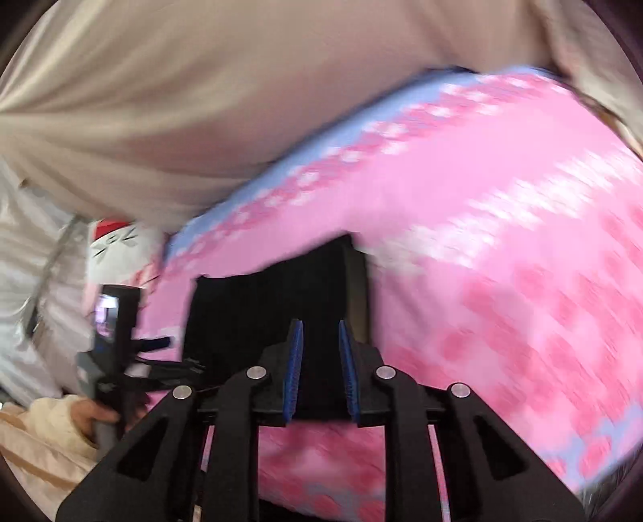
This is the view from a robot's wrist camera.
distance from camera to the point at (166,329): 50.6 centimetres
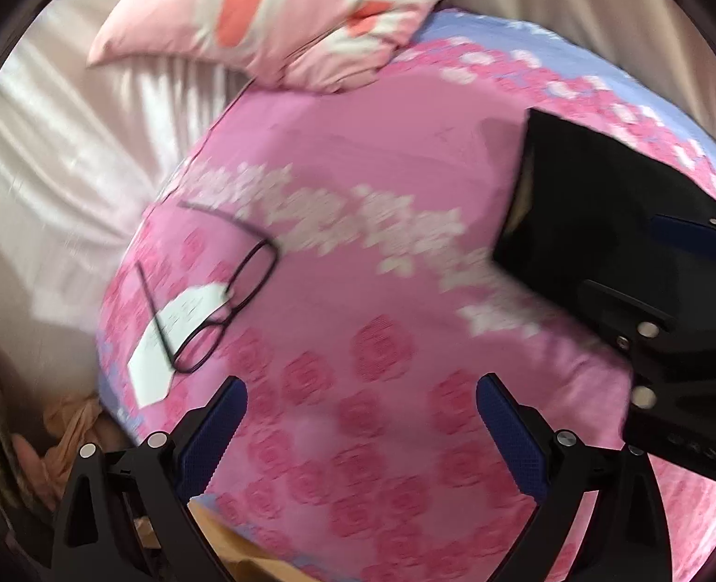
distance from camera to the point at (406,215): 19.3 centimetres
